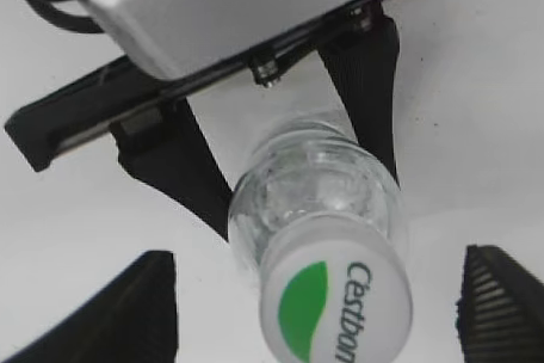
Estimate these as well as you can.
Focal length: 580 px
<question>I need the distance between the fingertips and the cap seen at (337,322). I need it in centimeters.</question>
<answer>0.8cm</answer>
